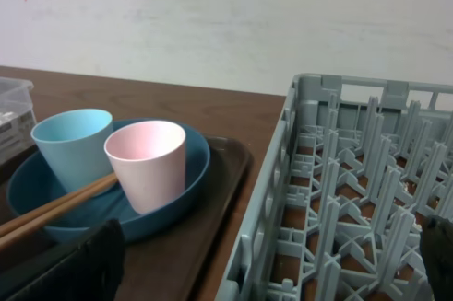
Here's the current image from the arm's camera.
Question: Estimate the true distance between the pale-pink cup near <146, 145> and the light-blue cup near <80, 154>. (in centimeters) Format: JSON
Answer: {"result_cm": 6.2}

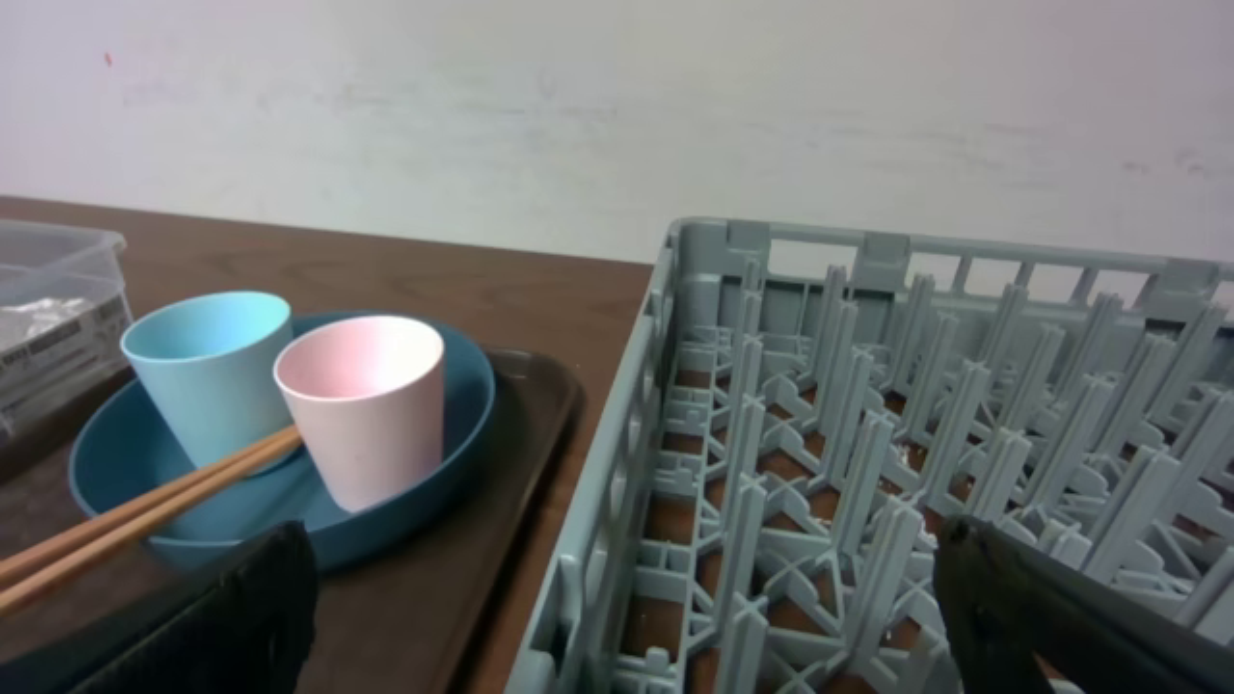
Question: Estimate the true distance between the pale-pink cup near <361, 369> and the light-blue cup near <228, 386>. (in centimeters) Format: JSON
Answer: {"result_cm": 6.0}

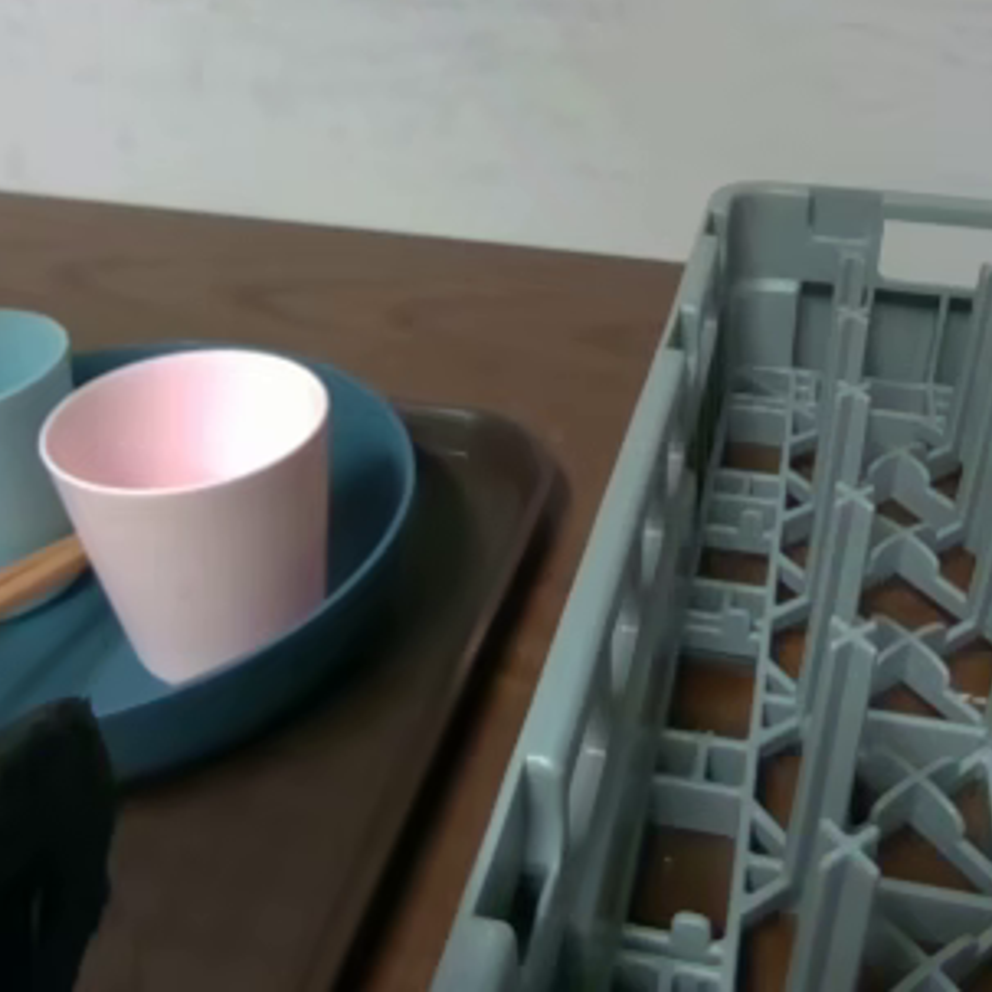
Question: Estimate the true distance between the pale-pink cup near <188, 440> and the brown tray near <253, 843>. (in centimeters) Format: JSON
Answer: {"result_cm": 11.9}

